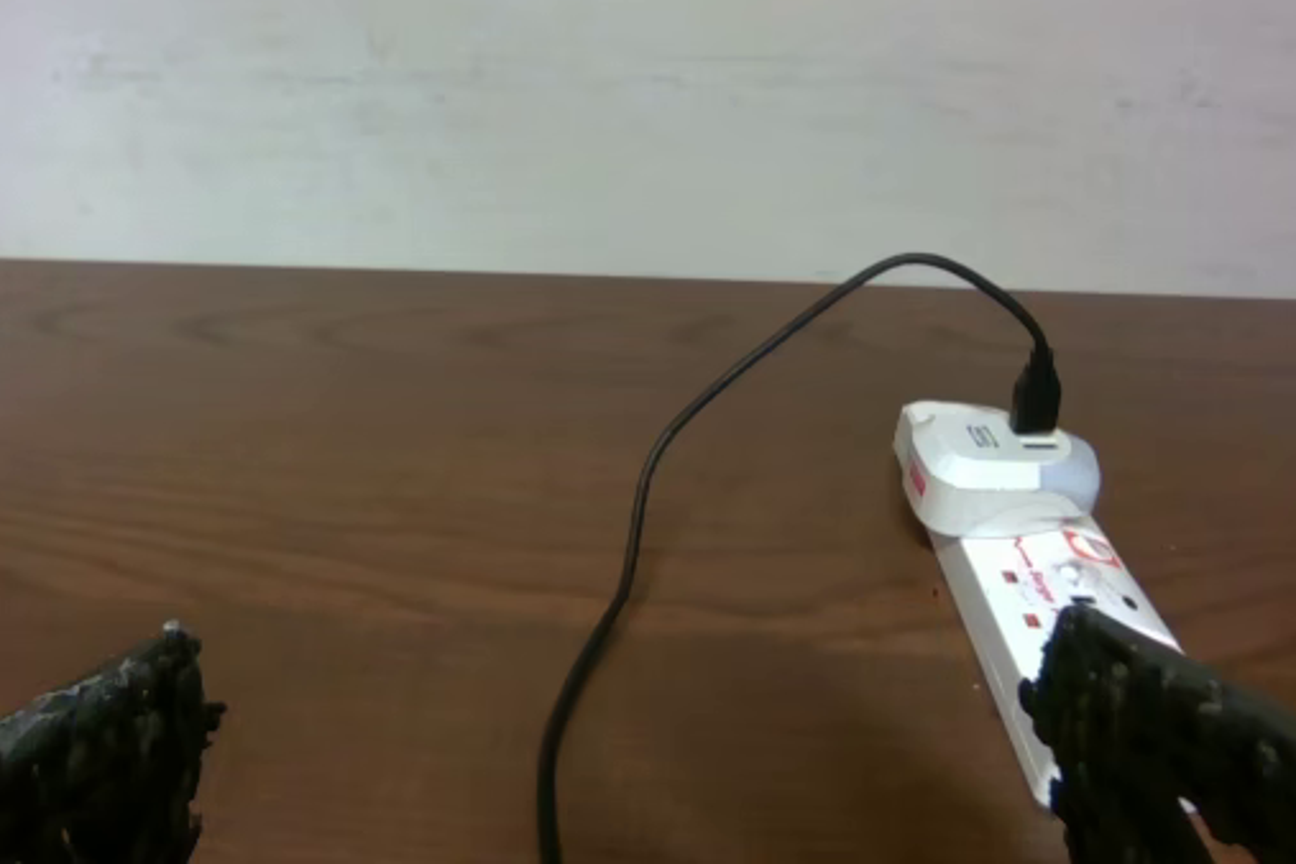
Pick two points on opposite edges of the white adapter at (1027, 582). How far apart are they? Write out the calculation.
True span ≈ 6.8 cm
Opposite edges: (958, 612), (1111, 547)
Span in pixels = √((1111 − 958)² + (612 − 547)²) = 166 px
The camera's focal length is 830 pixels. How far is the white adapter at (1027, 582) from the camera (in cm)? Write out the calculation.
Depth = focal length × true span / span in pixels = 830 × 6.8 / 166 = 34.0 cm
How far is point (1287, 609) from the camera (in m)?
0.33
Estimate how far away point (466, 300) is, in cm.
57.3
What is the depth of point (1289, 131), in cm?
50.6
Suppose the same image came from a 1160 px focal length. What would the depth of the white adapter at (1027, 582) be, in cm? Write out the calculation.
Depth = focal length × true span / span in pixels = 1160 × 6.8 / 166 = 47.5 cm
